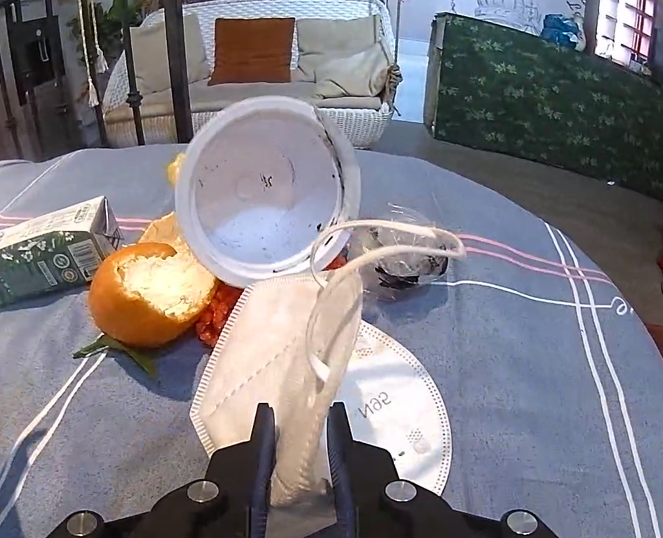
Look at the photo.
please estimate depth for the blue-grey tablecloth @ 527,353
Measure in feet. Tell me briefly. 0.7 feet or so.
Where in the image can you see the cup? 268,191
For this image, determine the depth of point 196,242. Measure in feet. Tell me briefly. 0.5 feet.
